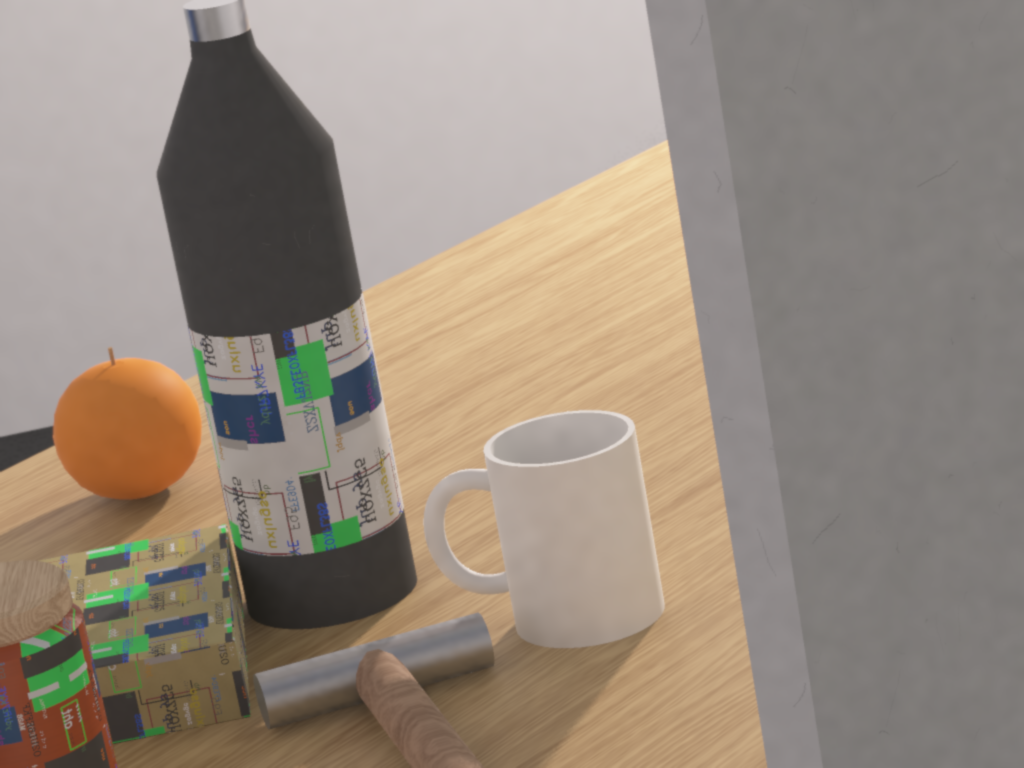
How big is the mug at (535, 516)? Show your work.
True span ≈ 11.2 cm
Endpoints: (520, 422), (557, 647)
Apparent span = √((557 - 520)² + (647 - 422)²) = 228 px
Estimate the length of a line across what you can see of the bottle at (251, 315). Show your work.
True span ≈ 8.7 cm
Endpoints: (188, 328), (362, 293)
Apparent span = √((362 - 188)² + (328 - 293)²) = 177 px
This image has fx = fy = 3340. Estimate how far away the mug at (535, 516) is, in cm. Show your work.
Depth = focal length × true span / apparent span = 3340 × 11.2 / 228 = 164.1 cm
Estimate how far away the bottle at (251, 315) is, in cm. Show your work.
Depth = focal length × true span / apparent span = 3340 × 8.7 / 177 = 164.2 cm
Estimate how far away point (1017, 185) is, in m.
1.003
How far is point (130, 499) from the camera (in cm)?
188.5
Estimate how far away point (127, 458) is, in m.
1.852
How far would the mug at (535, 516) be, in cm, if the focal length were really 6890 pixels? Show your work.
Depth = focal length × true span / apparent span = 6890 × 11.2 / 228 = 338.5 cm
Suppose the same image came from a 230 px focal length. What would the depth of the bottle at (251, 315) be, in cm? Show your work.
Depth = focal length × true span / apparent span = 230 × 8.7 / 177 = 11.3 cm
